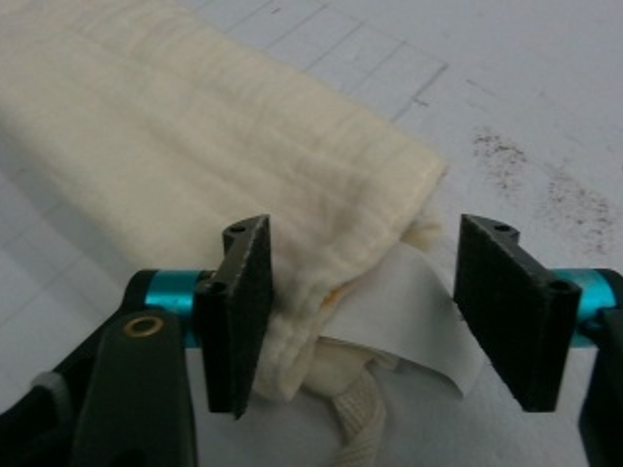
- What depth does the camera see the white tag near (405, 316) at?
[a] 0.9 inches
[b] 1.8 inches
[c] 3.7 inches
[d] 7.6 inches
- [c]
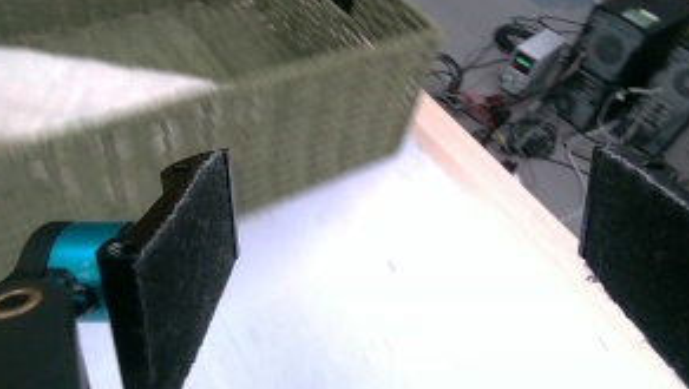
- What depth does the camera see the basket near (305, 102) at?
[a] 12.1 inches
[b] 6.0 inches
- [a]
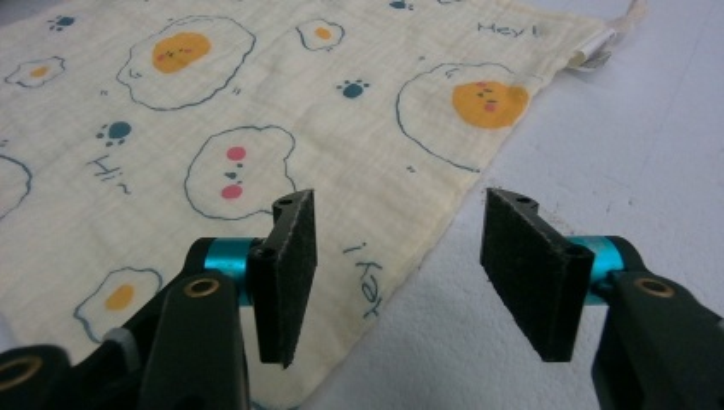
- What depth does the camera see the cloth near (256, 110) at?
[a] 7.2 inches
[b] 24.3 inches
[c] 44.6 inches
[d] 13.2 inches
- [a]
